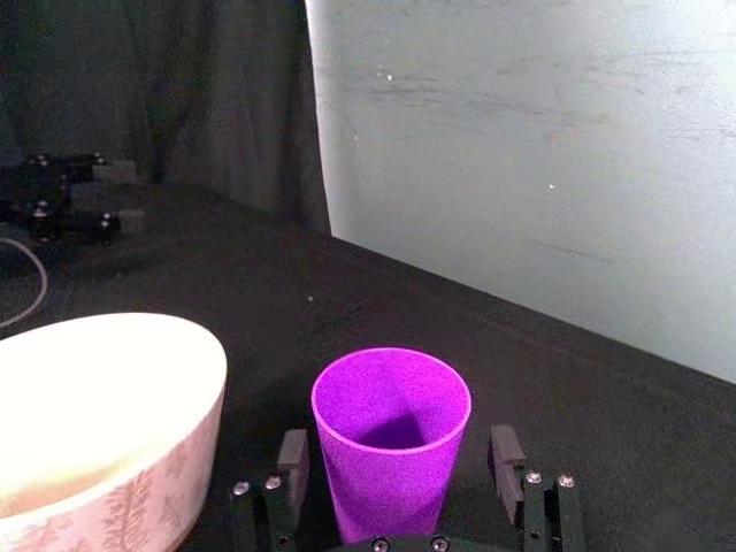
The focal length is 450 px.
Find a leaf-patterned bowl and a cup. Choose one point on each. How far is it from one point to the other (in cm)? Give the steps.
Leaf-patterned bowl: at (110, 397), depth ≈ 25.8 cm
Cup: at (392, 407), depth ≈ 21.4 cm
Offset across the image ≈ 15.9 cm
Depth offset = 25.8 - 21.4 = 4.4 cm
Distance = sqrt(offset across the image^2 + depth offset^2) = sqrt(15.9^2 + 4.4^2) = 16.5 cm
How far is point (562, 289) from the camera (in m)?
0.711
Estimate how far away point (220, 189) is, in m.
0.925
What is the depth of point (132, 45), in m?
0.750
